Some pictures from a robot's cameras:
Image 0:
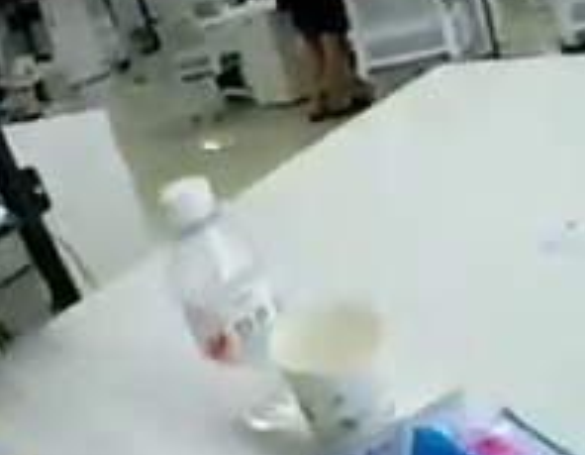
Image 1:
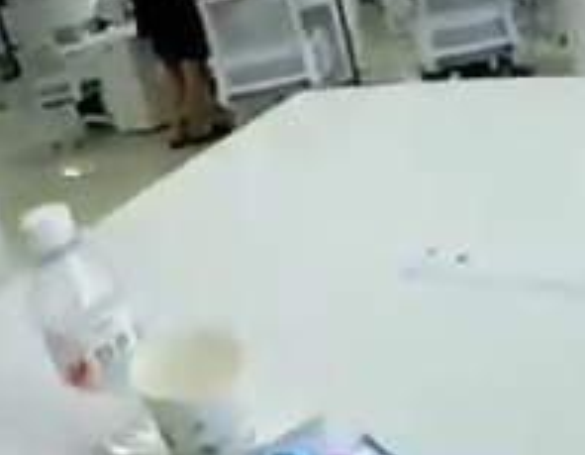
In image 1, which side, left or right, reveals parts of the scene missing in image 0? Right.
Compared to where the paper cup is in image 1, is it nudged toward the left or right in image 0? Right.
